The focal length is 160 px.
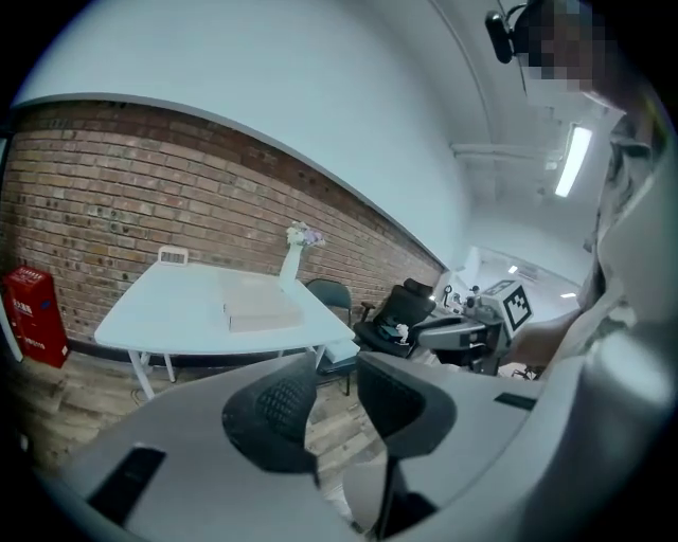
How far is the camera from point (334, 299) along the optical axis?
1205 mm

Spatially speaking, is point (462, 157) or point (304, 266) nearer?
point (304, 266)

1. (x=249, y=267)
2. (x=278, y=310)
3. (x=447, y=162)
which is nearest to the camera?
(x=278, y=310)

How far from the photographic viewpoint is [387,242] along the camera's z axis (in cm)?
153.3

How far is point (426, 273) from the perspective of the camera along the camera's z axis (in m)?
2.417

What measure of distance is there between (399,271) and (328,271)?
102.6cm

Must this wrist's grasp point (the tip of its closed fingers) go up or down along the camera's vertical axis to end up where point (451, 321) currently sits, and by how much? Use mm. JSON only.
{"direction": "down", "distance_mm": 36}

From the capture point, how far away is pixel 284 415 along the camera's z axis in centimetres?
7.5

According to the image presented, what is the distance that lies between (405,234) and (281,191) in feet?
4.442

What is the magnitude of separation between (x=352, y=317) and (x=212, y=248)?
1333 millimetres

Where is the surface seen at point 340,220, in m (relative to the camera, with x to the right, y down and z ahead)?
(0.008, -0.376, 1.131)

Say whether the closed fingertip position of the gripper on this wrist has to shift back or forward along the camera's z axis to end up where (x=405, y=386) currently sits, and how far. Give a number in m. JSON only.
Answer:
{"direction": "back", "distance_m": 0.042}

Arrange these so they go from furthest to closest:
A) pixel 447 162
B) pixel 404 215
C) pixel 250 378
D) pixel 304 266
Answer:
1. pixel 447 162
2. pixel 404 215
3. pixel 304 266
4. pixel 250 378

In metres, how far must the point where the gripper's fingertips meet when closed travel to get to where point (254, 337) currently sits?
0.424

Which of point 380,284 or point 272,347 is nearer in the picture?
point 272,347

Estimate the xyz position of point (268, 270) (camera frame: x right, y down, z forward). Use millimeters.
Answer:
(-436, -11, 940)

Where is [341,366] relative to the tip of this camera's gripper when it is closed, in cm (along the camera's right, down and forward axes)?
(0.6, 53.3, 79.8)

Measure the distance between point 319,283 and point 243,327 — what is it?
750mm

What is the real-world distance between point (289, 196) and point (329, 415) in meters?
1.477

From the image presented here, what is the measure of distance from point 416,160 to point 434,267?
6.240ft

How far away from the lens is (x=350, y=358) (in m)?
1.002

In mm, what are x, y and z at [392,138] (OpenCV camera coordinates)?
(399, -1012, 966)

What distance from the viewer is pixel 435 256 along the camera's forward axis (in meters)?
2.101

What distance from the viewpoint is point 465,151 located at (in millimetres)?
1456

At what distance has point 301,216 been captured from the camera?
95.1 centimetres

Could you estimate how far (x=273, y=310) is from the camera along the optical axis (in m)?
0.491

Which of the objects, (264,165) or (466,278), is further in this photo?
(466,278)
